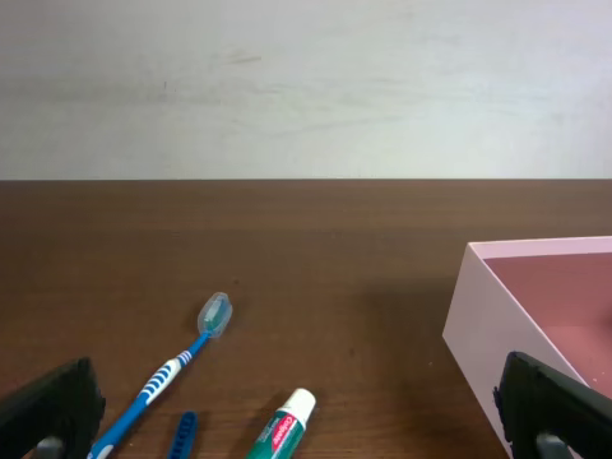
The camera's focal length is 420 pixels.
Input: Suppose a haze effect is added that grows stronger toward the top of the picture; which of the toothpaste tube at column 295, row 412 or the toothbrush at column 216, row 314 looks hazier?
Output: The toothbrush.
Input: Which direction in the camera image, left or right, would you advise sending the gripper so it ends up farther from the toothbrush at column 216, row 314?
Output: Right.
Input: After rotating the image 180 degrees, would the toothbrush at column 216, row 314 be shown lower than the toothpaste tube at column 295, row 412?
Output: Yes.
